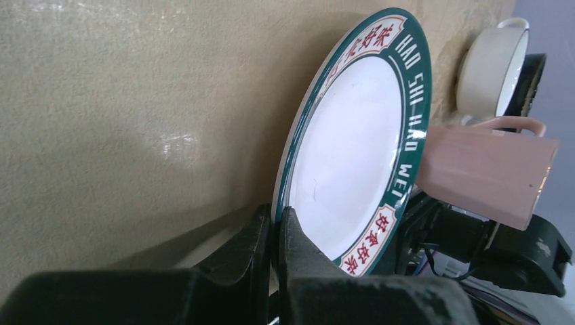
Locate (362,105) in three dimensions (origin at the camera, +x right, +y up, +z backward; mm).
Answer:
(48, 39, -195)

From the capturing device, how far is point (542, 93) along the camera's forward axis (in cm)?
52.5

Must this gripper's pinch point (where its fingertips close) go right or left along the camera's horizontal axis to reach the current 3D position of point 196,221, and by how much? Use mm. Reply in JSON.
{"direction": "left", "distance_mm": 36}

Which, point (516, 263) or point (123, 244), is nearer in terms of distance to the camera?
point (123, 244)

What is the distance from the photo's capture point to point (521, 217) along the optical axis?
0.234 metres

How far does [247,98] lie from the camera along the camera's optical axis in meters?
0.134

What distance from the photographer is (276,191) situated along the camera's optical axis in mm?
124

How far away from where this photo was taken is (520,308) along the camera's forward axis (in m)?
0.595

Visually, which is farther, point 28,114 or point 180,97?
point 180,97

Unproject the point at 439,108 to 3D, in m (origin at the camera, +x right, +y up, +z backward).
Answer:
(0.172, 0.064, -0.338)

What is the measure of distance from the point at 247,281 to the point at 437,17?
0.296 metres

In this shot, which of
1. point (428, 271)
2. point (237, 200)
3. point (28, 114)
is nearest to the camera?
point (28, 114)

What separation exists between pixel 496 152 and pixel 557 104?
41.2cm

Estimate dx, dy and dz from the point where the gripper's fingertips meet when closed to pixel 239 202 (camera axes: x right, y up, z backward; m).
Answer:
(-0.019, 0.005, 0.000)

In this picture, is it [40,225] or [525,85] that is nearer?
[40,225]

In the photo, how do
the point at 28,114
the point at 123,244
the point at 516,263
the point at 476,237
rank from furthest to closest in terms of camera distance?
the point at 476,237 → the point at 516,263 → the point at 123,244 → the point at 28,114

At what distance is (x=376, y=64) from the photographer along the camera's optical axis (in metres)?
0.184

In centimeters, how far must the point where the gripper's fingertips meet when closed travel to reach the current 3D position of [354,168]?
8.9

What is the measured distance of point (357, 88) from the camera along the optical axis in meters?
0.183

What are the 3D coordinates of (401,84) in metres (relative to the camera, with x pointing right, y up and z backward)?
(0.080, 0.057, -0.210)

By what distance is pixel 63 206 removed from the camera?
92 mm

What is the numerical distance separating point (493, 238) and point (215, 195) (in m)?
0.348

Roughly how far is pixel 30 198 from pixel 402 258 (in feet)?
1.225

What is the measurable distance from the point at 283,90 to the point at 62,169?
0.098 meters

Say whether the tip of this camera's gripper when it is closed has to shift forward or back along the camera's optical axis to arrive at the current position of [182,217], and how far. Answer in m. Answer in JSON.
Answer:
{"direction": "back", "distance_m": 0.022}

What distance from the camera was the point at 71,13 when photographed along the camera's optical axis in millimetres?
81

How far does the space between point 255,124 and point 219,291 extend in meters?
0.106
